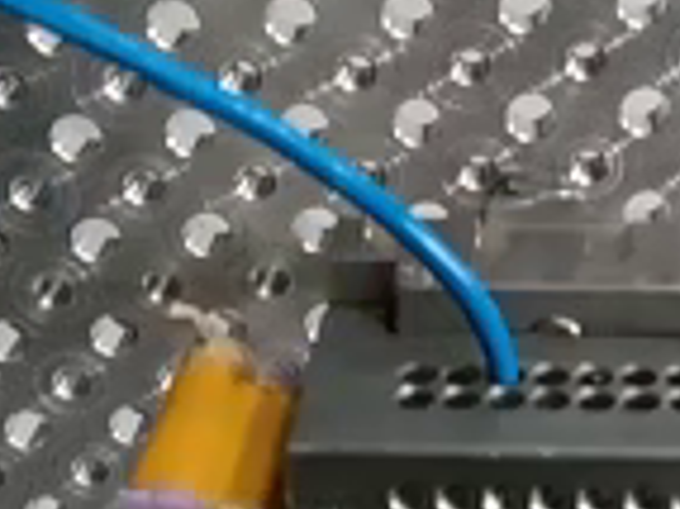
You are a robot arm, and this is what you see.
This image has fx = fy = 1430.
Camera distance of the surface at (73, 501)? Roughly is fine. 296 mm.
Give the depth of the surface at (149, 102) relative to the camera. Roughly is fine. 256 mm.
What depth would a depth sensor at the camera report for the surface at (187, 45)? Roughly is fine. 250 mm.
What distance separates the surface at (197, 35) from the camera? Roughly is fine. 249 mm.
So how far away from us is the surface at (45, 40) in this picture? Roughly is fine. 253 mm.
